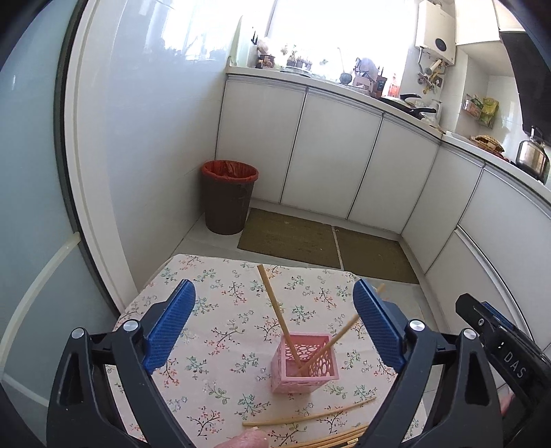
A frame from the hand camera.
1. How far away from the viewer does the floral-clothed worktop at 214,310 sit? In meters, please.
0.383 meters.
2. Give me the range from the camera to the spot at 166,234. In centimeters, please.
73.6 centimeters.
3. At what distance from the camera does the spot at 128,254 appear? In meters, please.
0.504 meters.
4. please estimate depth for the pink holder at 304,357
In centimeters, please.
28.8 centimeters.
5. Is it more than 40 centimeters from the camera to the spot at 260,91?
Yep.
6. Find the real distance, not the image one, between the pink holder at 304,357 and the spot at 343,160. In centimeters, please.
96.4 centimeters.
